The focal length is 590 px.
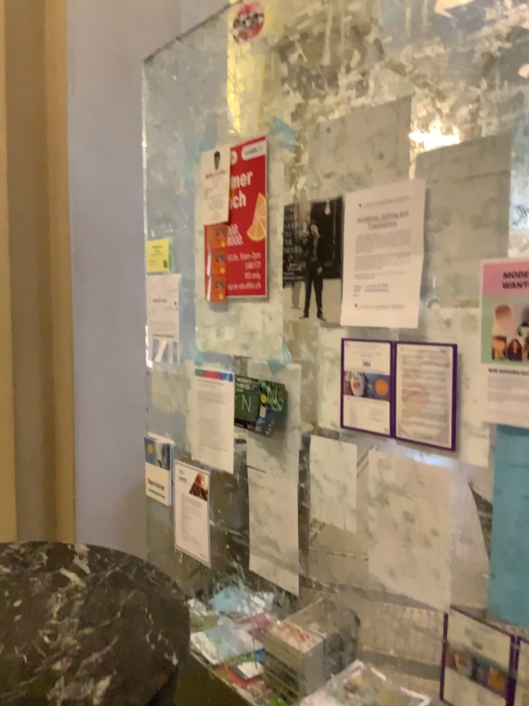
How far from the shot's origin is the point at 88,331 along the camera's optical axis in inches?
100

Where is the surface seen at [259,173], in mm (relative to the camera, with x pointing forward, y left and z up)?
(1576, 12, 460)

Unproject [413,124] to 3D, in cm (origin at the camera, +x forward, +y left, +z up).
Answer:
(120, -31, 45)

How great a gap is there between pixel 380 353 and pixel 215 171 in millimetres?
806

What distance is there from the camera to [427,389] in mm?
1179

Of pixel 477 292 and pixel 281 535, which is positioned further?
pixel 281 535

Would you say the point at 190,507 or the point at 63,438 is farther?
the point at 63,438

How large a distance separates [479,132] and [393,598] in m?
0.98

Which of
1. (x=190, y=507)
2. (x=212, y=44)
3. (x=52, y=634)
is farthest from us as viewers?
(x=190, y=507)

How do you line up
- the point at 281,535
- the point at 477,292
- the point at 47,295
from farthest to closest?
1. the point at 47,295
2. the point at 281,535
3. the point at 477,292

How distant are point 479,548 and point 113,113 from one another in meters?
2.24

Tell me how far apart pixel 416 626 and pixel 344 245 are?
0.84 m

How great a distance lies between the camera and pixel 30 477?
2590 mm

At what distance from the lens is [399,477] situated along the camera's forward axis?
127cm

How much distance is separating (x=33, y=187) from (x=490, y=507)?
2.21 m

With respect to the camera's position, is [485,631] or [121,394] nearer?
[485,631]

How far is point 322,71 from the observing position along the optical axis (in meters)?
1.36

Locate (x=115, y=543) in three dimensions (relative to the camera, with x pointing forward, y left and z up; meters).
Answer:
(2.67, 0.67, -0.90)

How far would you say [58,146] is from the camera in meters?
2.44

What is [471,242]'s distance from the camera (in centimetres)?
112

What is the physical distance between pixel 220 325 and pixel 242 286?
0.57ft

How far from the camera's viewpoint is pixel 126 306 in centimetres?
258

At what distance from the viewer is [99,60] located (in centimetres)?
248
